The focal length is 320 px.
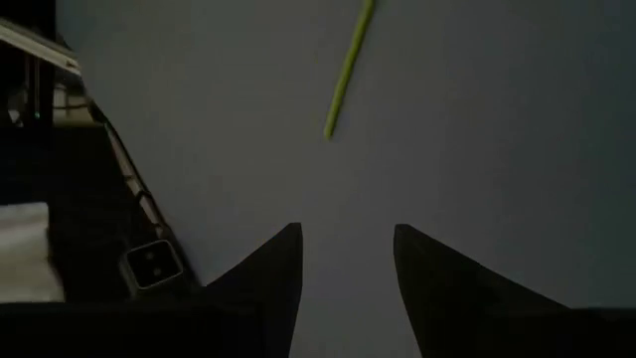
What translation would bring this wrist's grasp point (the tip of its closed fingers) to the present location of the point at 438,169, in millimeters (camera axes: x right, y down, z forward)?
(45, -23, 41)

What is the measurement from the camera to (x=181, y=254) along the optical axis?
13.33 inches

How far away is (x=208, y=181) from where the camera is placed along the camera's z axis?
0.918 ft

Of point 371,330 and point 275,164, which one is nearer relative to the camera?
point 371,330

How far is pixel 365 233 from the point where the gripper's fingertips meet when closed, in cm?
7.7

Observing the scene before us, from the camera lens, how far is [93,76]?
0.41 meters

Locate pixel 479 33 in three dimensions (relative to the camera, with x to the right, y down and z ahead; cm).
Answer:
(6.4, -5.9, 13.0)

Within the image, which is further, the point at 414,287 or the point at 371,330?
the point at 371,330

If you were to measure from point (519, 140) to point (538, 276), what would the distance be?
57 millimetres

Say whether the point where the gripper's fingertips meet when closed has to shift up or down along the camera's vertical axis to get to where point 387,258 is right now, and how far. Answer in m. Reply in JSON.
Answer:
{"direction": "down", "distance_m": 0.024}

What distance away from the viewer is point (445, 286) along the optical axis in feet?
0.23

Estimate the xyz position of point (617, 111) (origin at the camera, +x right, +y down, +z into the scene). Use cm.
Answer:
(10.0, -2.3, 10.8)

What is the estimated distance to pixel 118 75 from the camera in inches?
14.18

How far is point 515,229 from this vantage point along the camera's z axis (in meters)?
0.13

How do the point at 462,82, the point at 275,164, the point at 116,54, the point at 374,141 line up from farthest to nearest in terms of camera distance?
the point at 116,54
the point at 275,164
the point at 374,141
the point at 462,82

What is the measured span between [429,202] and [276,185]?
108mm

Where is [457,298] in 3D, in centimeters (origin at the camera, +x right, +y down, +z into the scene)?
(2.8, 2.4, 6.6)

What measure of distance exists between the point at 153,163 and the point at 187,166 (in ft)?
0.23

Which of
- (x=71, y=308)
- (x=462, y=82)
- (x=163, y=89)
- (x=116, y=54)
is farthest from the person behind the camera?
(x=116, y=54)

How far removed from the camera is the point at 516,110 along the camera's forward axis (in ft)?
0.41

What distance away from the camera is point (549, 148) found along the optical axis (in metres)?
0.12

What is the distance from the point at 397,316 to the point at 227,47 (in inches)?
8.30

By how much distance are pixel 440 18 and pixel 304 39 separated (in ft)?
0.26

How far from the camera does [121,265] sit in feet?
1.01

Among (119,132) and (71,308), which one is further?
(119,132)

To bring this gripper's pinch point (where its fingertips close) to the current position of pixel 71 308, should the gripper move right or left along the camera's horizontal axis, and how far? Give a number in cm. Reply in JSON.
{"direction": "left", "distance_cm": 3.7}

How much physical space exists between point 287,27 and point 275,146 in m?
0.07
